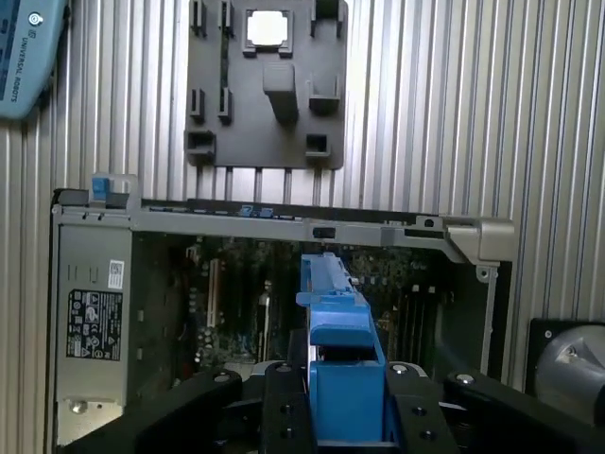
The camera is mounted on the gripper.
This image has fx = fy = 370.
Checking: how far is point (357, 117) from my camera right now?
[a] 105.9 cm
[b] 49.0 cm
b
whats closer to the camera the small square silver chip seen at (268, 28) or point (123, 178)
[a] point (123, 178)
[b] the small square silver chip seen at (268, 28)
a
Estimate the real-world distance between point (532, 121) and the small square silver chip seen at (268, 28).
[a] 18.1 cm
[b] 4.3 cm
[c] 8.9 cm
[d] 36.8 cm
d
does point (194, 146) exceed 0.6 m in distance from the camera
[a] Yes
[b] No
b
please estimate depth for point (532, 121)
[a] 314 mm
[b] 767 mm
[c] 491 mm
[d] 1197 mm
c
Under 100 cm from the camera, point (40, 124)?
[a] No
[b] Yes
b
